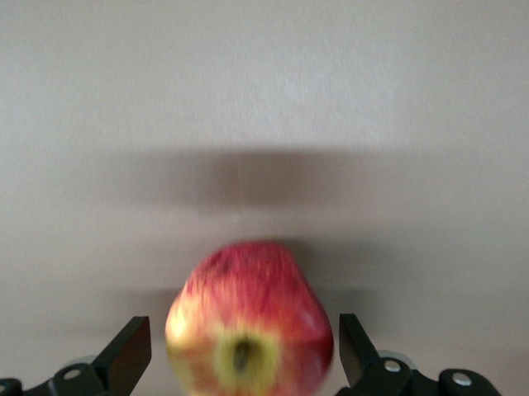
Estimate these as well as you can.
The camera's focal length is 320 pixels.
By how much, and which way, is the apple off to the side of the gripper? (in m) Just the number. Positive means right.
0.004
